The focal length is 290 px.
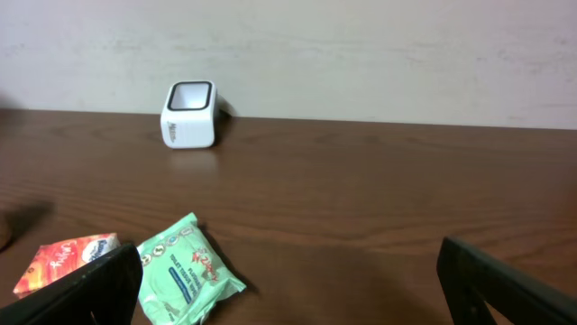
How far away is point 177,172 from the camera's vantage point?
443mm

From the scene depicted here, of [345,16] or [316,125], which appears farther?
[316,125]

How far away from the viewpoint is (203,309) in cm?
23.0

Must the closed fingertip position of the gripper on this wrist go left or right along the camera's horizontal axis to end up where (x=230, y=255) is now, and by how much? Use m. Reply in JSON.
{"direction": "left", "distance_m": 0.058}

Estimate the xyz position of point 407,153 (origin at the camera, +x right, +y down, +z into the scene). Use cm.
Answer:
(20.1, -1.2, 48.2)

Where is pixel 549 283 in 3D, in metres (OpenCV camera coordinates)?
(0.245, 0.113, 0.270)

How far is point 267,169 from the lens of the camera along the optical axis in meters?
0.448

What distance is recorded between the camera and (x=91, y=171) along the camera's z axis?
0.449m

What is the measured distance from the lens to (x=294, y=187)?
0.407m

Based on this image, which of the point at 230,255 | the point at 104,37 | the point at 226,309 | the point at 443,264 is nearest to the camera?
the point at 443,264

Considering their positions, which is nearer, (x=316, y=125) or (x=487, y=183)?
(x=487, y=183)

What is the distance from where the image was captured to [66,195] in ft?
1.314

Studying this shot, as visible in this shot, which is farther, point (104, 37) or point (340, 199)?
point (104, 37)

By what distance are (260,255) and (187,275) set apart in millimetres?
79

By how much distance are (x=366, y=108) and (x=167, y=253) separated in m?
0.448

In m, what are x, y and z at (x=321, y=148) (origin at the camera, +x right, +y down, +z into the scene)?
(0.061, -0.022, 0.502)

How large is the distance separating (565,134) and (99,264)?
72.6 centimetres

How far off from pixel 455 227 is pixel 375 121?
0.298m

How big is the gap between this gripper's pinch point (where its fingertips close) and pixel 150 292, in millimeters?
206

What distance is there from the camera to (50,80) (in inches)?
25.37

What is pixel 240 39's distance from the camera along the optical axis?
54.6cm

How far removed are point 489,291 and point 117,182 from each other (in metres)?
0.460

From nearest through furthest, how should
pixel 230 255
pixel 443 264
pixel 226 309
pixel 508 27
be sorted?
pixel 443 264, pixel 226 309, pixel 230 255, pixel 508 27

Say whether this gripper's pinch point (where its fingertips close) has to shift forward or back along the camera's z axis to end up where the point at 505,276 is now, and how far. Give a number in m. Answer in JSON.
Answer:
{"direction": "back", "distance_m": 0.027}

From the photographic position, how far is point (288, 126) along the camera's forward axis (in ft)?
1.893

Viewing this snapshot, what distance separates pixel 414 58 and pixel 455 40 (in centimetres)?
7.0

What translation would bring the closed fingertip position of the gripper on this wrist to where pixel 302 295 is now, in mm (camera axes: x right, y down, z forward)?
(15, 87, 170)
